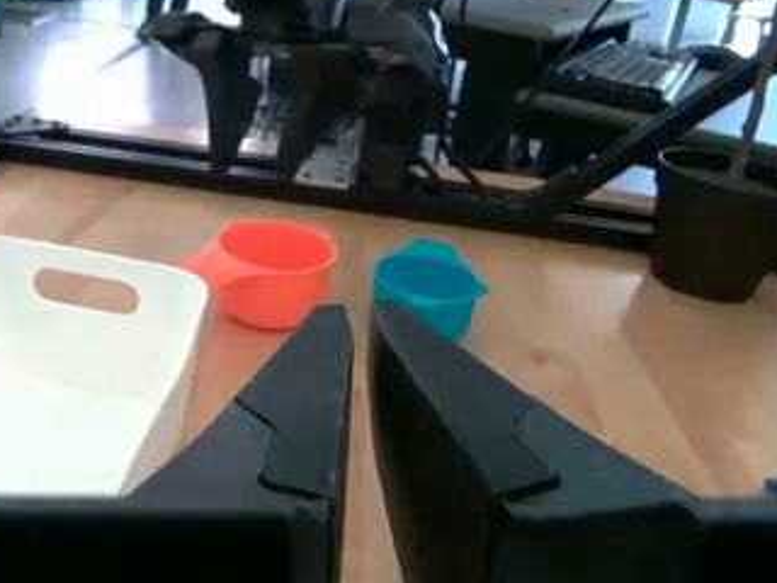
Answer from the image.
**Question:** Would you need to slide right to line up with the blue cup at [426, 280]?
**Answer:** yes

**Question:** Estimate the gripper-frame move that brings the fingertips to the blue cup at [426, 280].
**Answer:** right by 85 mm / down by 170 mm / forward by 392 mm

